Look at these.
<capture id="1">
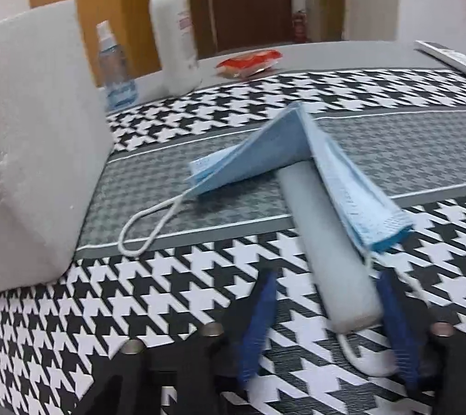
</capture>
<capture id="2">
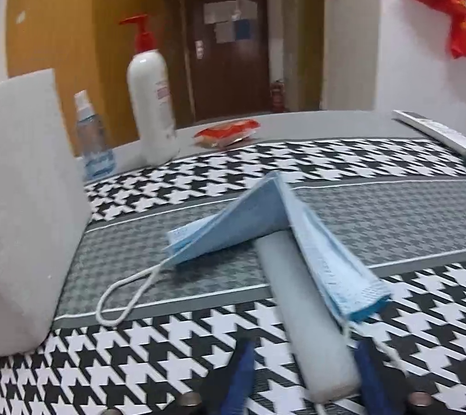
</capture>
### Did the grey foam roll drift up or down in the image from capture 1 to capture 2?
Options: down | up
down

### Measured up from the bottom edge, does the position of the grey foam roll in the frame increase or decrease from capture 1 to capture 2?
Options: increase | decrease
decrease

